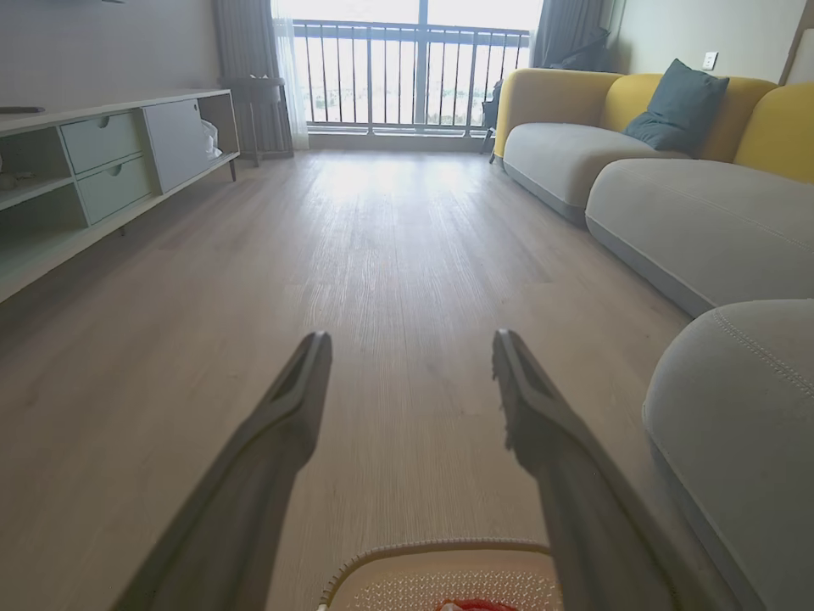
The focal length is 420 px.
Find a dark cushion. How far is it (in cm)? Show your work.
Position in the image: (674, 124)
Endpoints: (657, 149), (697, 70)
Size in pixels = √((697 - 657)² + (149 - 70)²) = 89 px
Physical size ≈ 37.7 cm
Depth = focal length × physical size / size in pixels = 420 × 37.7 / 89 = 177.9 cm
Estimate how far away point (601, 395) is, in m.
0.905
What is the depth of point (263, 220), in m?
1.801
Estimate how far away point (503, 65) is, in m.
3.257
